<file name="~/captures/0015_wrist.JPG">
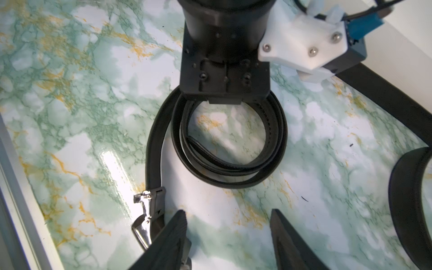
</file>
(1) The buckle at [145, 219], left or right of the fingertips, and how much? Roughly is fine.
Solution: Left: 8 cm
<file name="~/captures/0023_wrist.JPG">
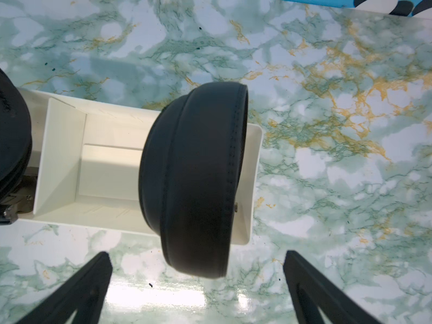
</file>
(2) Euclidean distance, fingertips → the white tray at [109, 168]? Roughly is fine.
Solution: 19 cm
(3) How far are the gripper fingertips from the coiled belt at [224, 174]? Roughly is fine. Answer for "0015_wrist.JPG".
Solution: 7 cm
